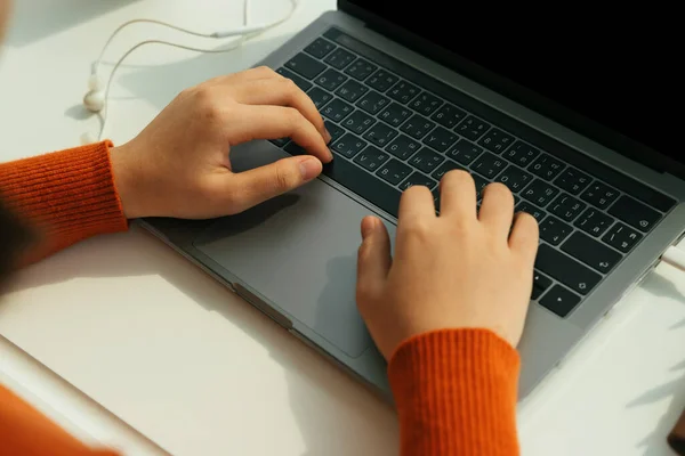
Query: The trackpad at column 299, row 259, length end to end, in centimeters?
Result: 13.2 centimeters.
